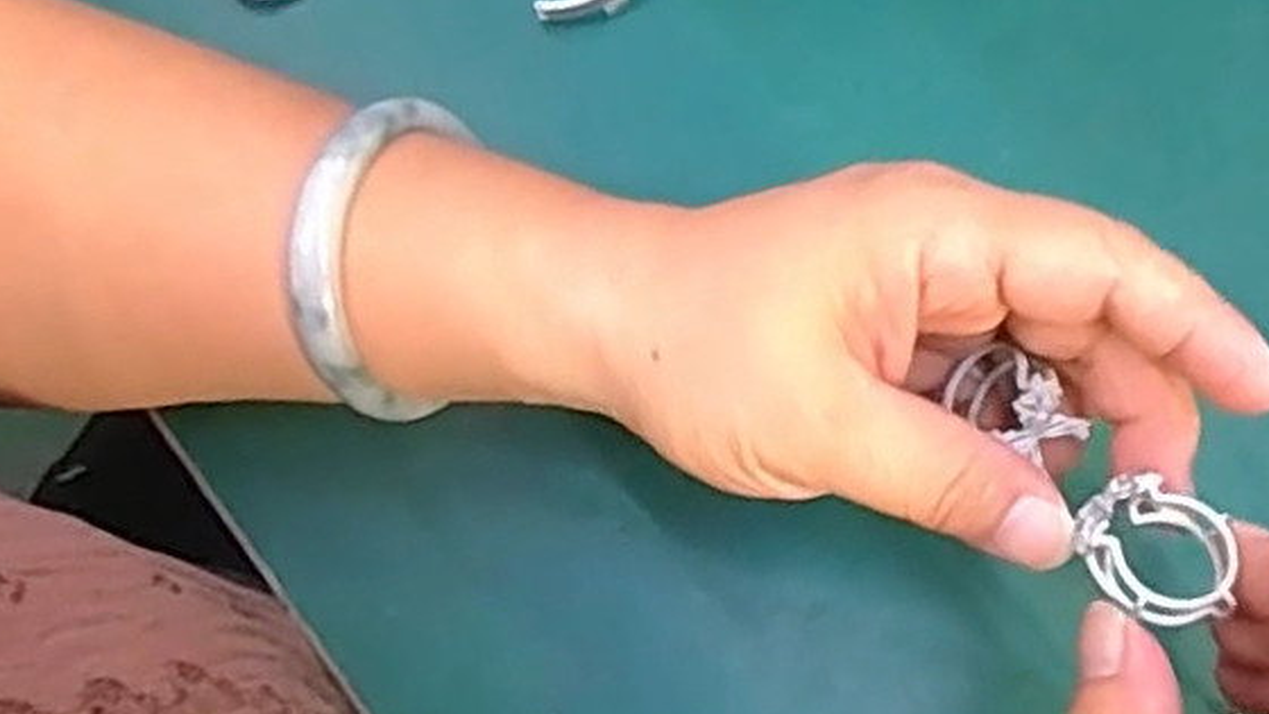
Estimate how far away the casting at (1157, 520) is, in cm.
24.7
